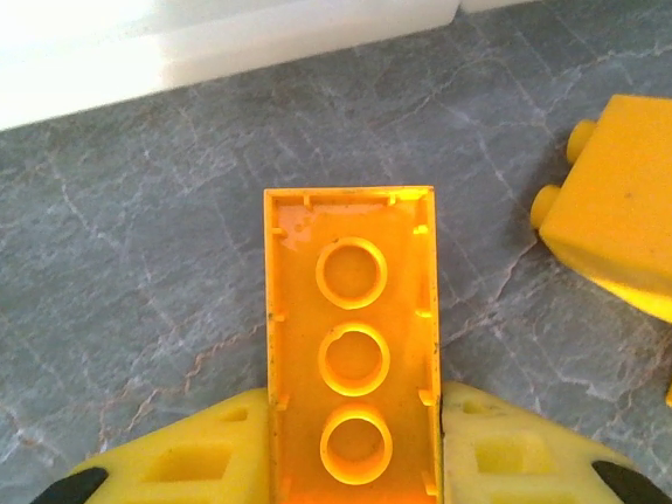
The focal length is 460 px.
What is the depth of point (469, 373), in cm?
9.7
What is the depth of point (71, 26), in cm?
6.4
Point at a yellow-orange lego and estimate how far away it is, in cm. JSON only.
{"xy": [351, 252], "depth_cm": 8.5}
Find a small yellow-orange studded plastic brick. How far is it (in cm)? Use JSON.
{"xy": [641, 216], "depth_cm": 7.7}
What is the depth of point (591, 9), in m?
0.102
